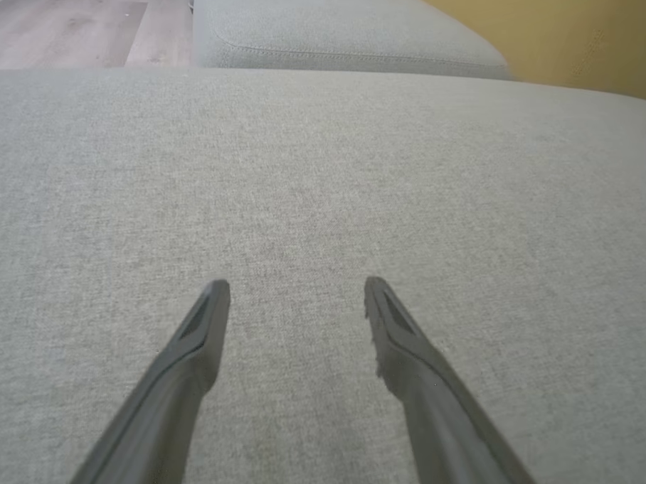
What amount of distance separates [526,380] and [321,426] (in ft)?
0.28

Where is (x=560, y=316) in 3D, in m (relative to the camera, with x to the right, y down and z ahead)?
(0.109, 0.034, 0.164)

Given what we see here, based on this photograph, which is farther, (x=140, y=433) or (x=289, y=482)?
(x=289, y=482)

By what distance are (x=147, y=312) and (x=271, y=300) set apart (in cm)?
4.9

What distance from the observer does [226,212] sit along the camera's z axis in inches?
6.78

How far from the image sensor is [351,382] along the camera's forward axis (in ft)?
0.41

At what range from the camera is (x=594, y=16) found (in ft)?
1.93

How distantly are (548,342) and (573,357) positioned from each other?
1.1 centimetres

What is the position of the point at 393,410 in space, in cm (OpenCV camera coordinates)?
(2.5, 6.0, 12.2)

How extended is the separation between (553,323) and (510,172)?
0.12m

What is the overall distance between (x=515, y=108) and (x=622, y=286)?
21.1 centimetres

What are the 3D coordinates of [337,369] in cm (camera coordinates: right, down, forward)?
(0.5, 4.7, 12.8)

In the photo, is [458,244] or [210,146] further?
[210,146]

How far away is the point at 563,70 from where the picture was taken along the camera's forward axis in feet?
2.11

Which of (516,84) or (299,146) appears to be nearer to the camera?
(299,146)

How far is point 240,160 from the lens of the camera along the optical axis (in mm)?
204

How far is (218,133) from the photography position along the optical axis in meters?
0.22

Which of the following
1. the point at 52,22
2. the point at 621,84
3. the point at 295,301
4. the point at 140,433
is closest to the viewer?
the point at 140,433

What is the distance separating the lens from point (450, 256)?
17.6 cm

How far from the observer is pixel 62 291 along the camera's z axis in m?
0.13

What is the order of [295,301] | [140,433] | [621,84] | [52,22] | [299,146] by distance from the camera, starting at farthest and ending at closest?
[52,22]
[621,84]
[299,146]
[295,301]
[140,433]

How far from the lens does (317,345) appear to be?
0.13m

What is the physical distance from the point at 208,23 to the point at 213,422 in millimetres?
674
